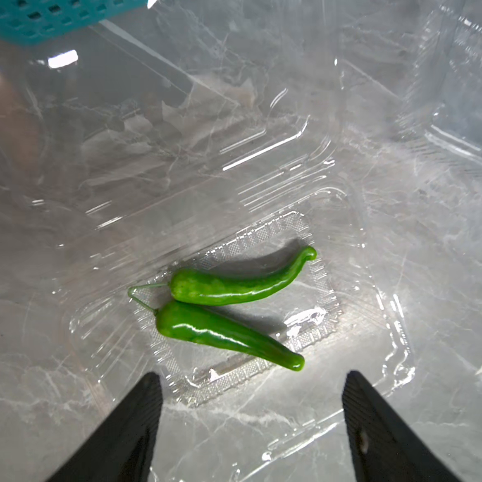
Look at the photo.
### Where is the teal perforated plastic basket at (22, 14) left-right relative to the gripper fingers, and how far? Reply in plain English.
My estimate is 120 mm to the left.

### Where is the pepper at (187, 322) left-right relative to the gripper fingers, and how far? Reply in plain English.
My estimate is 44 mm to the left.

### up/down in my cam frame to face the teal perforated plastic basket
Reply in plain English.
The answer is up.

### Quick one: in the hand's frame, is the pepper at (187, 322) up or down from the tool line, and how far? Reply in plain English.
Go 43 mm down.

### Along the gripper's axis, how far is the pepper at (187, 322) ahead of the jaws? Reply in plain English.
The pepper at (187, 322) is 73 mm ahead.

